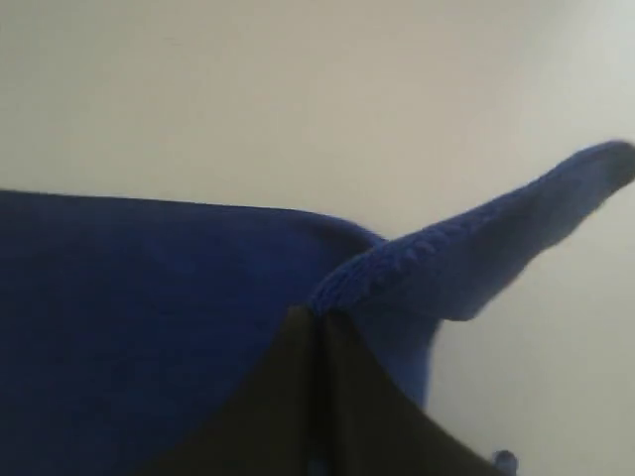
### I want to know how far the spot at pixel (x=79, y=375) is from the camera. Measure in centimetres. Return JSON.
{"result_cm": 24.3}

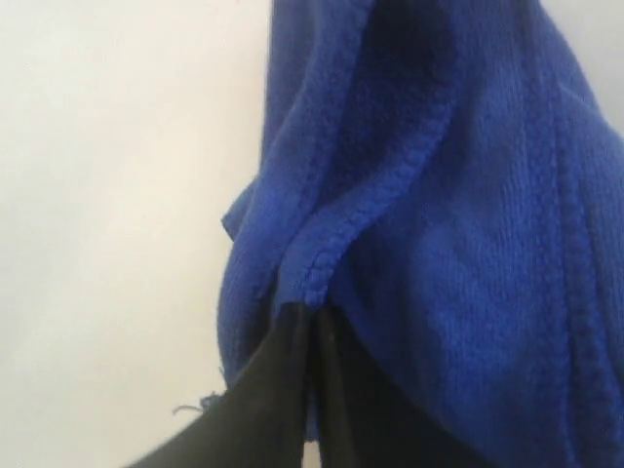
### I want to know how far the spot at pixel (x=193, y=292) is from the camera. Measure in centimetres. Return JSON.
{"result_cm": 21.6}

